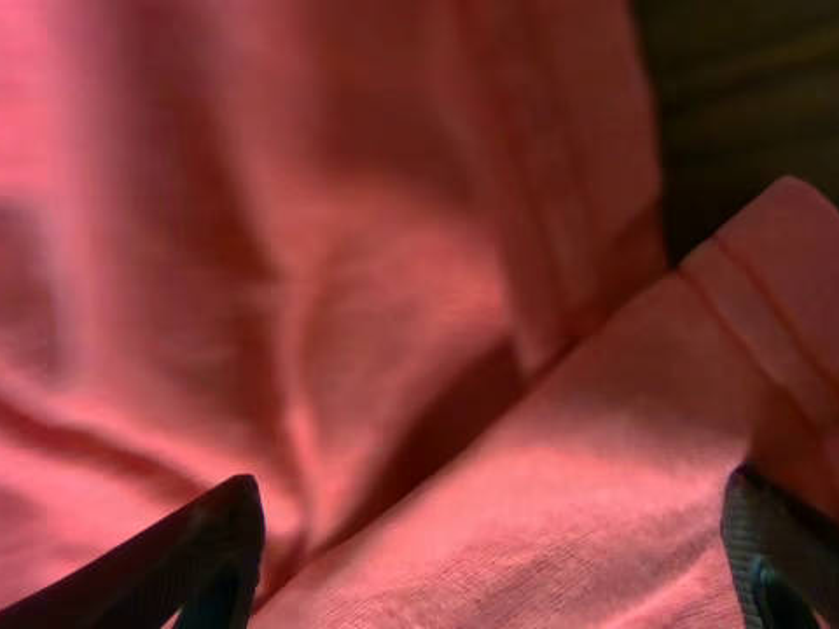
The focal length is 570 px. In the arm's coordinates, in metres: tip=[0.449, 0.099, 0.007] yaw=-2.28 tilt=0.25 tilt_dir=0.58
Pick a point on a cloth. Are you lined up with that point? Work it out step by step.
Cloth: at (306, 278)
Spot straight below the gripper: (501, 483)
Offset right in the picture ≈ -0.038 m
Offset up in the picture ≈ 0.036 m
Picture right, in the arm's axes = (cos(yaw), sin(yaw)) = (cos(-2.28), sin(-2.28)) = (-0.651, -0.759)
Picture up, in the arm's axes = (-sin(yaw), cos(yaw)) = (0.759, -0.651)
Move = offset right × picture right + offset up × picture up = -0.038 × (-0.651, -0.759) + 0.036 × (0.759, -0.651) = (0.052, 0.005) m
Target = tip + move = (0.449, 0.099) + (0.052, 0.005) = (0.501, 0.104) m
Length of the move = √(0.052² + 0.005²) = 0.052 m
Lined up (within 0.02 m)? 0.052 ≥ 0.02, so no
